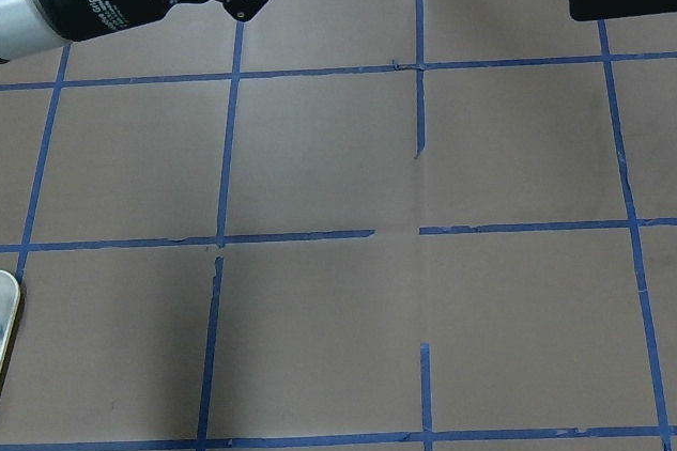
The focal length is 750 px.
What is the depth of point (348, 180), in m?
0.91
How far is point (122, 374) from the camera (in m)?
0.83
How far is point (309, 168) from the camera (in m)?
0.93
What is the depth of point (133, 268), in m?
0.88
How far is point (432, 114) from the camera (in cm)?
94.8
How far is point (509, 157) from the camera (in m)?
0.92
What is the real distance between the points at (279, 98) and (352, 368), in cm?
37.6
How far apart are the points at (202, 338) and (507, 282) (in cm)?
35.0
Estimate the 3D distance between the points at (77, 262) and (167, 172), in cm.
15.2
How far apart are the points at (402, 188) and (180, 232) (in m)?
0.27
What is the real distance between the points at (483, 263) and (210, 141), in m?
0.38
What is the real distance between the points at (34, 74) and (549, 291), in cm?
73.9
